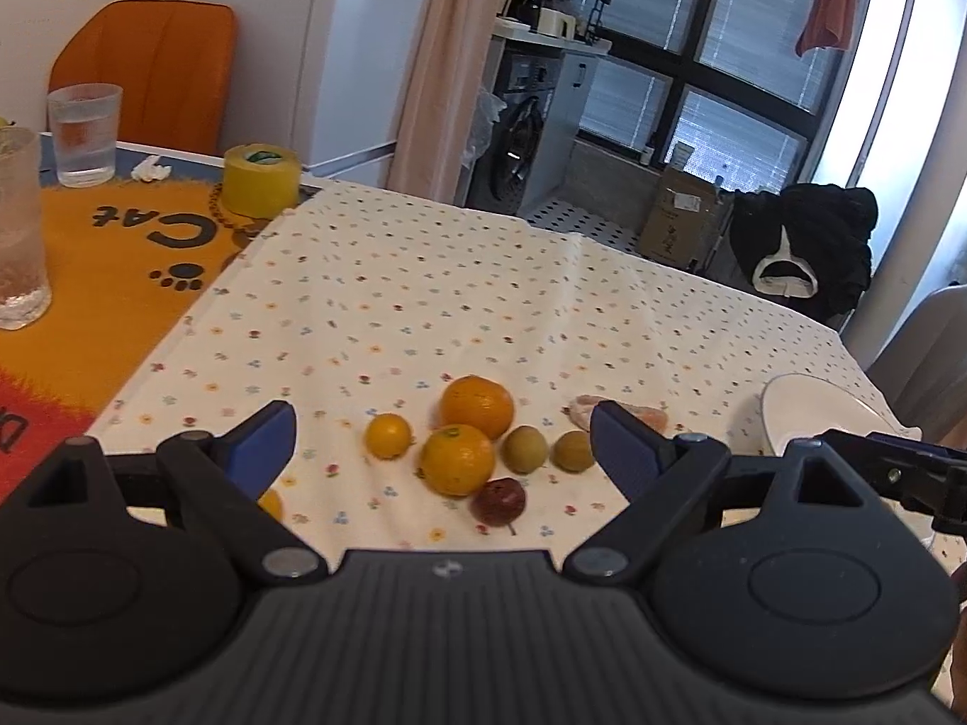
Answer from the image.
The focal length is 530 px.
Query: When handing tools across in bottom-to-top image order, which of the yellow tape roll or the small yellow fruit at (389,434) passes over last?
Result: the yellow tape roll
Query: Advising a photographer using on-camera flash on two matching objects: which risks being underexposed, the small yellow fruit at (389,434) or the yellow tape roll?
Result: the yellow tape roll
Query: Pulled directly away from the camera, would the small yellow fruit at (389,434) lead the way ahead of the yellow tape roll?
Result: no
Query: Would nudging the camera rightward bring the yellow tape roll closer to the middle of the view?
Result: no
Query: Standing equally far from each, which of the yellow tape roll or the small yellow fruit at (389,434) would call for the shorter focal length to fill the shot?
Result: the yellow tape roll
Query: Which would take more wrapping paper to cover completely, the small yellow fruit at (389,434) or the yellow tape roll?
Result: the yellow tape roll
